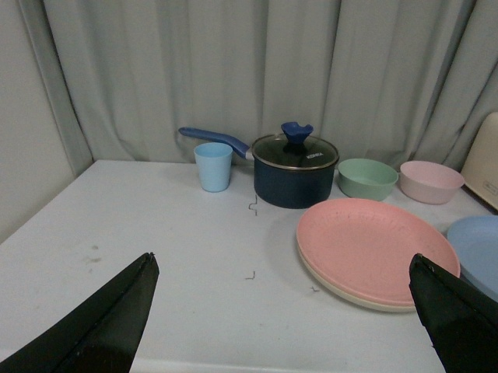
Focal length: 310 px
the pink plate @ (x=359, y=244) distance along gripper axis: 0.302 meters.
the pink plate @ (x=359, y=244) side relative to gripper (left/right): Right.
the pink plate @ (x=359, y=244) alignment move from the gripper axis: Right: 0.165 meters / down: 0.247 meters.
